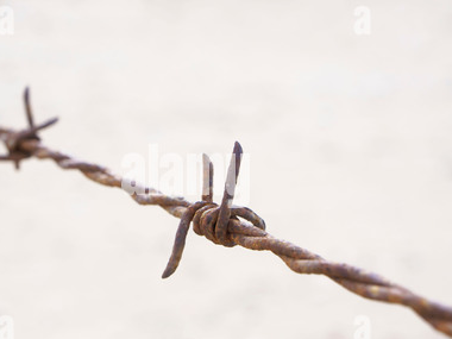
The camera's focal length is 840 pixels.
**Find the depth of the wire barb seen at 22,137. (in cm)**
27.7

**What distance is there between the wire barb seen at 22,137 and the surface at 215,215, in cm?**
10.3

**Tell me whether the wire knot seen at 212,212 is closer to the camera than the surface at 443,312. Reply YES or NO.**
NO

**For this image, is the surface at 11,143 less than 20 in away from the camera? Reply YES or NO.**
YES

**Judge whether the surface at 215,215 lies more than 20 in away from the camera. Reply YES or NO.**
NO

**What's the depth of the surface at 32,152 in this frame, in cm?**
27.7

